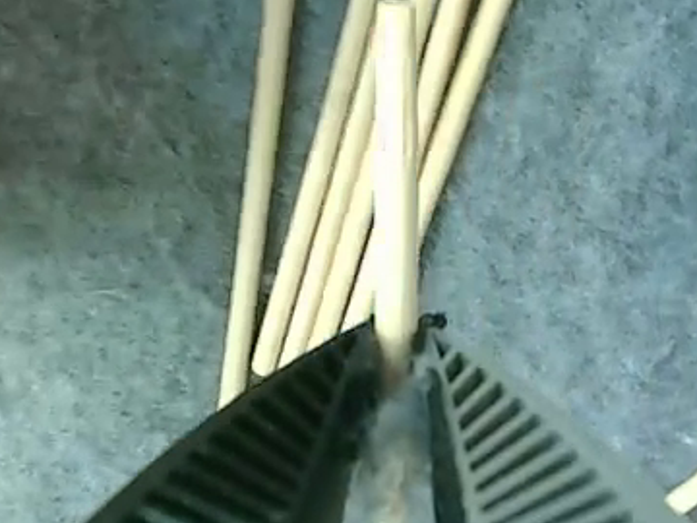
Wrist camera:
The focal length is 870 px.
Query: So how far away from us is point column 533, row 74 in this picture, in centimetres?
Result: Depth: 18.3 cm.
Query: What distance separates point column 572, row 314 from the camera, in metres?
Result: About 0.202 m from the camera.
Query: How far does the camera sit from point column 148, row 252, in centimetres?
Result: It's 22.1 cm away.
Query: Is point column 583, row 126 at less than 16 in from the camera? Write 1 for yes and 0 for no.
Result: 1
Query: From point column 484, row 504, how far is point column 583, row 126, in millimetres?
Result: Estimated: 111 mm.
